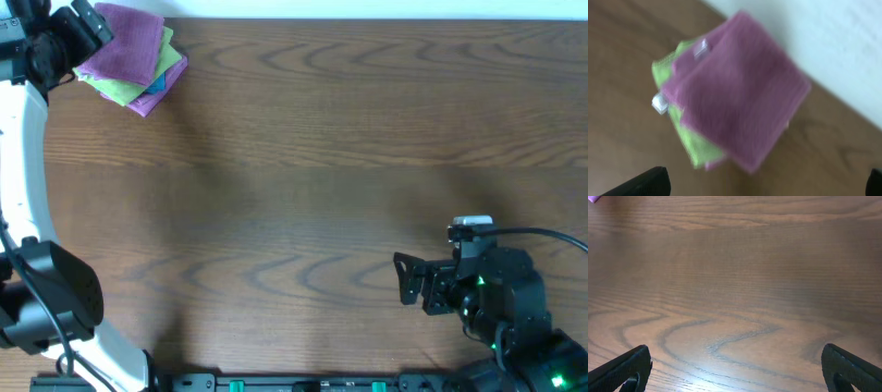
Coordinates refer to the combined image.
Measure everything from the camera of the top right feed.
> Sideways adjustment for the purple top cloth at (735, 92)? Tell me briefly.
Estimate: 36 mm left.
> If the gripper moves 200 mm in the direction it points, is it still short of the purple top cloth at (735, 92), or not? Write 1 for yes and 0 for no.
0
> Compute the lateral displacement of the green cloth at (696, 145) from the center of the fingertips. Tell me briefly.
86 mm left, more or less.
